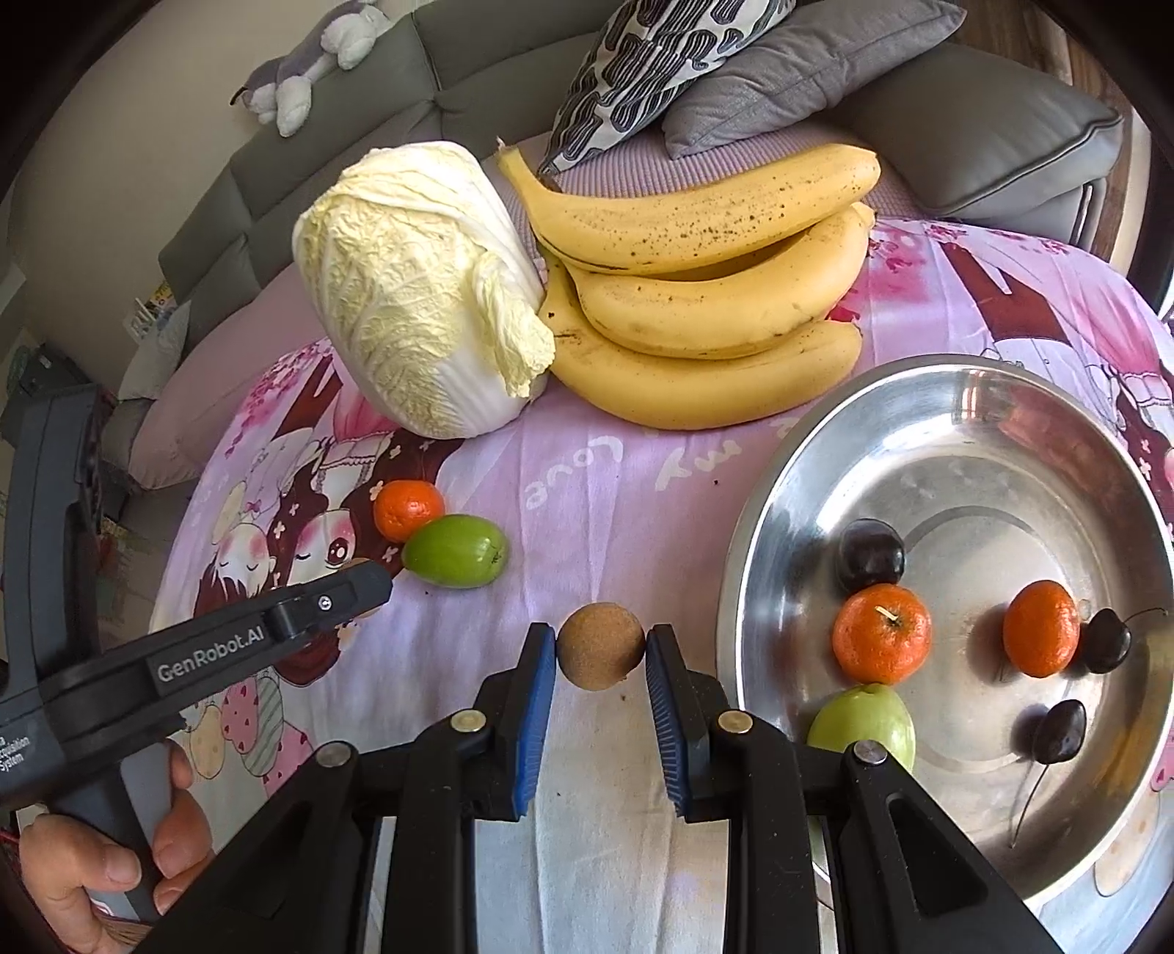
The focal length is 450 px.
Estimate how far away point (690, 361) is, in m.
0.201
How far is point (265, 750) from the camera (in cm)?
21.4
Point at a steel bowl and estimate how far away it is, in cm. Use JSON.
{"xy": [907, 422], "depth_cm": 16.7}
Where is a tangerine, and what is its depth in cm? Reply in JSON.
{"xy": [882, 634], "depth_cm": 12.5}
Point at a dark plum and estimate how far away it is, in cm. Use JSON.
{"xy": [870, 551], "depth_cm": 14.4}
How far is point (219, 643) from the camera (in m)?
0.075
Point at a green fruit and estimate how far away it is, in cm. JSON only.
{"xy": [462, 551], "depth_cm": 20.2}
